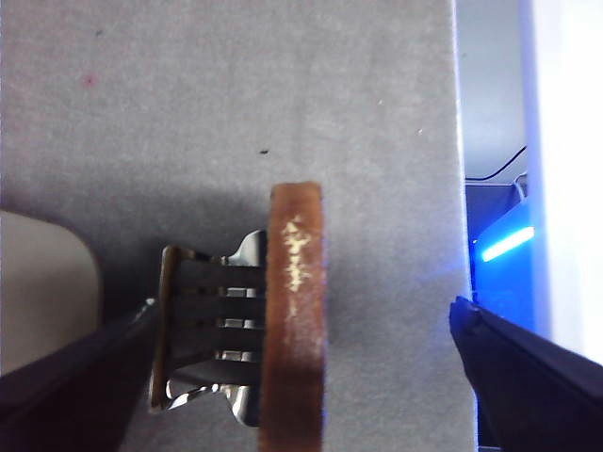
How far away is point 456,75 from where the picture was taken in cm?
28.3

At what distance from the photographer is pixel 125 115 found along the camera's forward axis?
11.49 inches

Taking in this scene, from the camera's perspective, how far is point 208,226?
0.904 feet

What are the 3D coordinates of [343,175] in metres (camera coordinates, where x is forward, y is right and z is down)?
(0.276, 0.023, -0.033)

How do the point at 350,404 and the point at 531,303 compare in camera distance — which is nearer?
the point at 350,404

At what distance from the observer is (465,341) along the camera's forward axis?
0.326 ft

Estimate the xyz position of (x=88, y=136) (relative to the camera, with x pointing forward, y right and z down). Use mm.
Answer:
(291, -149, -61)

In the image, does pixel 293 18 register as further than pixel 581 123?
Yes

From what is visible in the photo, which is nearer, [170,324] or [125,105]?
[170,324]

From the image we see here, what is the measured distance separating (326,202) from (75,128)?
0.585 feet

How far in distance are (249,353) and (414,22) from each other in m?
0.261

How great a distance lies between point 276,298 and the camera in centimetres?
12.2

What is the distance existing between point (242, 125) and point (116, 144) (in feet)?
0.282

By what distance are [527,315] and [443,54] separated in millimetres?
181

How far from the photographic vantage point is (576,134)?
0.887 feet

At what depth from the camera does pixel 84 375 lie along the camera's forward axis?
0.237 feet

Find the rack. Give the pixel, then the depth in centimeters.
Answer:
(203, 330), 26.3 centimeters

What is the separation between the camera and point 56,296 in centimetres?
21.0
